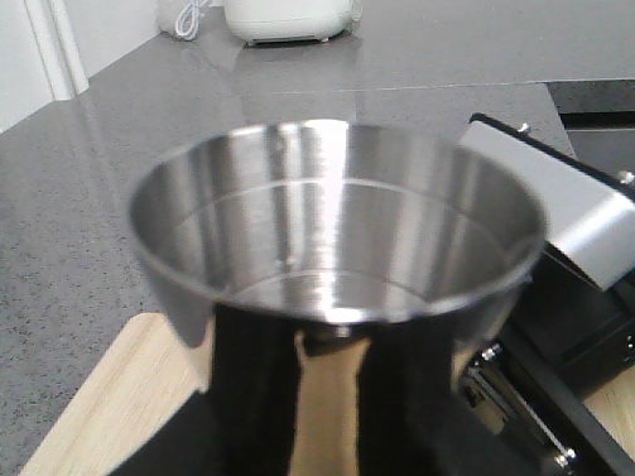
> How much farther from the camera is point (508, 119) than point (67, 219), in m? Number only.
0.099
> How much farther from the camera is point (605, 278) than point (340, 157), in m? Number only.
0.081
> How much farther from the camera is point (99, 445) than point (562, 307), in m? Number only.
0.067
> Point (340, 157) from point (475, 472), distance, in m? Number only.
0.063
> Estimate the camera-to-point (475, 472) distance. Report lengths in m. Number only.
0.073
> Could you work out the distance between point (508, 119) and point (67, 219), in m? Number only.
0.433
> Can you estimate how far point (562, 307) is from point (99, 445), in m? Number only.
0.212
